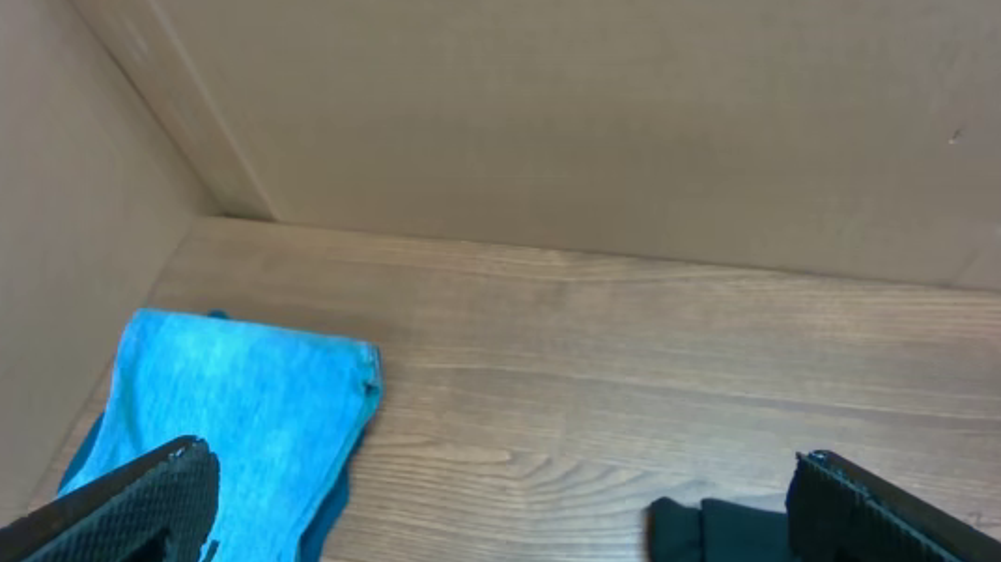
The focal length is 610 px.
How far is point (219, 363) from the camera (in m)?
0.566
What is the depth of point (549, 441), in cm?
60.9
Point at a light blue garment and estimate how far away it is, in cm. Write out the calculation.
Pixel: (267, 389)
Endpoints: (111, 396), (330, 485)
Size in the image = √((330 - 111)² + (485 - 396)²) = 236 px
Physical size ≈ 21.6 cm
Distance from the camera = focal length × physical size / size in the image = 610 × 21.6 / 236 = 55.8 cm
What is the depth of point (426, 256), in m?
0.754
